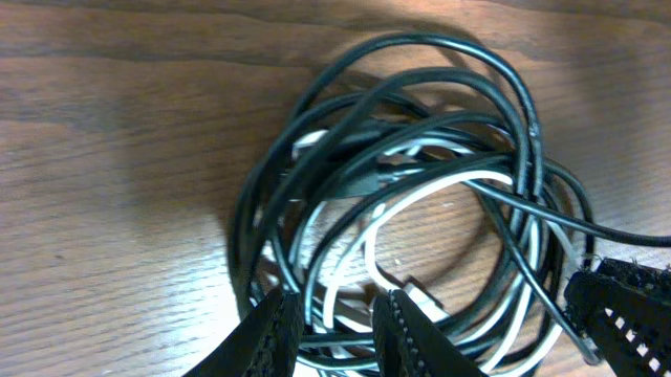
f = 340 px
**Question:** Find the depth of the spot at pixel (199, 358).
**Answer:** 12.9 cm

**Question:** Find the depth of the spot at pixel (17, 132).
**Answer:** 10.2 cm

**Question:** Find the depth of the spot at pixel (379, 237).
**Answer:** 14.1 cm

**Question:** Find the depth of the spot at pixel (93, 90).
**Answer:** 10.5 cm

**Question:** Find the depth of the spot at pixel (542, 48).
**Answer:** 14.8 cm

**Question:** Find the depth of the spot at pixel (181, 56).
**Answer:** 11.0 cm

